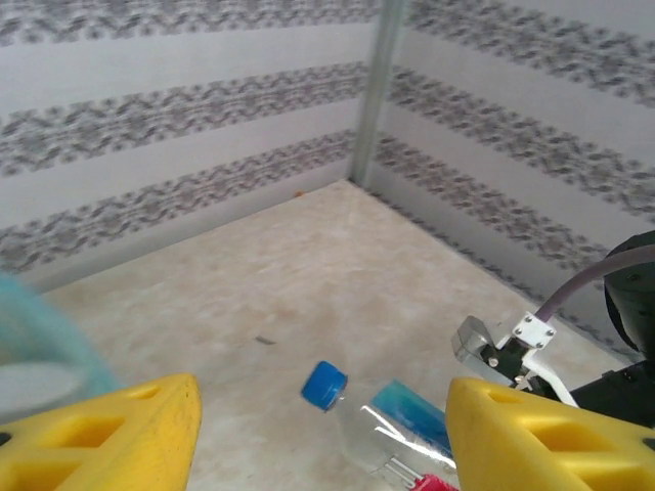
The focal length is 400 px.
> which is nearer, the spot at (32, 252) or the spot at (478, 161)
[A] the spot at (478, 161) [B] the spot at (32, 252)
B
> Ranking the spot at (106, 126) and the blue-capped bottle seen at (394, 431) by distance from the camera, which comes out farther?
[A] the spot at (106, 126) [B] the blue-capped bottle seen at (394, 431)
A
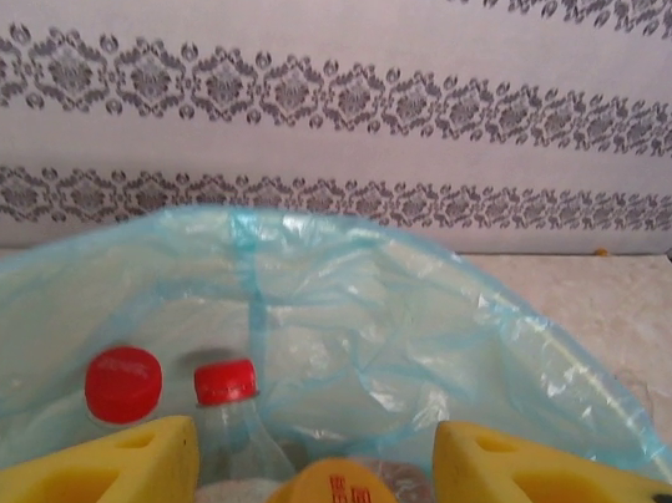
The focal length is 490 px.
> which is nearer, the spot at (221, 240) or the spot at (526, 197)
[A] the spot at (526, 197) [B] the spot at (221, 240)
B
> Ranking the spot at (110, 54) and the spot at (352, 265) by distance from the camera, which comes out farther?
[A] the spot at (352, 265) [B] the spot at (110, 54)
B
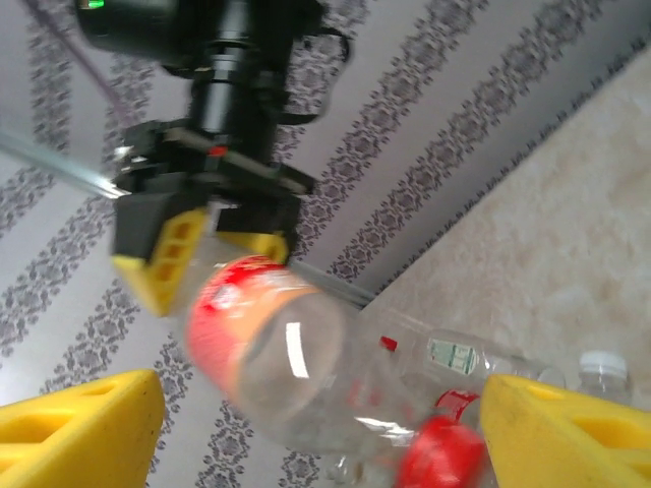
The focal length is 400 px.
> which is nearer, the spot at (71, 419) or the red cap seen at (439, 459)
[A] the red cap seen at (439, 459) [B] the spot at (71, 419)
B
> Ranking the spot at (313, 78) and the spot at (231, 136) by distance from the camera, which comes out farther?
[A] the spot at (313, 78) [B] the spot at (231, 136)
A
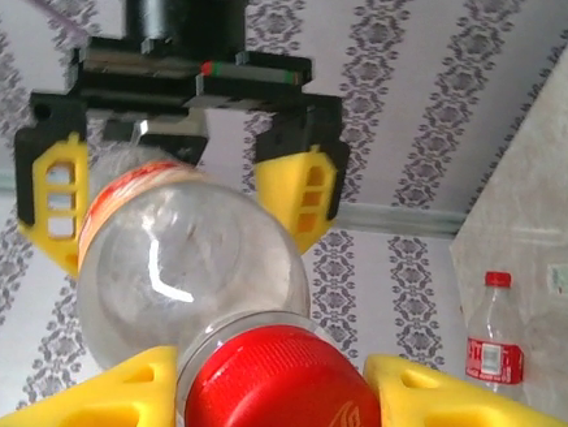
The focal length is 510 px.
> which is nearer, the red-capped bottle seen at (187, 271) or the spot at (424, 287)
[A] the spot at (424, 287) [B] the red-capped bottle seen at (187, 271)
B
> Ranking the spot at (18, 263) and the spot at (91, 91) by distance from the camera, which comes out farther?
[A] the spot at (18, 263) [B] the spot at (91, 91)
A
